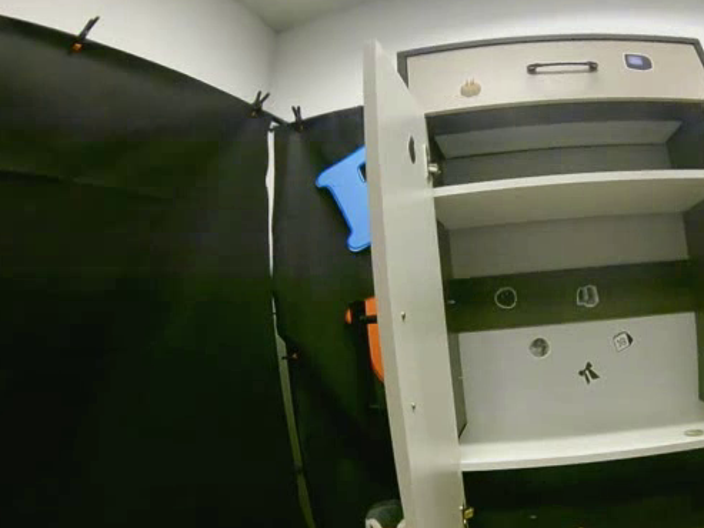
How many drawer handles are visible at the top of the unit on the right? There is one drawer handle visible.
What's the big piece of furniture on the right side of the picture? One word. Cabinet
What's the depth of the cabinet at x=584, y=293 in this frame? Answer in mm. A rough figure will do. around 767 mm
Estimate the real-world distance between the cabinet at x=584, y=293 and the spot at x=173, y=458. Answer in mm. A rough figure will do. around 920 mm
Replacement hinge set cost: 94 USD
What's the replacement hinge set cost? The replacement hinge set costs 94 USD.
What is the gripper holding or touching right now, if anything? No gripper is visible in the frame, and nothing appears to be held.
